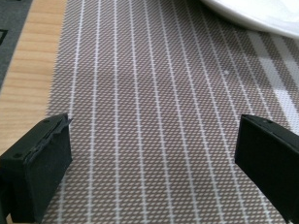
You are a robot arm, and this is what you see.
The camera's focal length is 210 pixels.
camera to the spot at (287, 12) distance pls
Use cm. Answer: 21.4 cm
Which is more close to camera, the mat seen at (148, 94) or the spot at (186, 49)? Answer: the mat seen at (148, 94)
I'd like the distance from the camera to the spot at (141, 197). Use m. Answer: 0.103 m
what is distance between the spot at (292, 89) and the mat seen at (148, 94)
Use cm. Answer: 11.1 cm
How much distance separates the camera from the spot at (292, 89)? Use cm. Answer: 16.4 cm
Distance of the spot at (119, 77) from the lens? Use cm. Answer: 13.6 cm
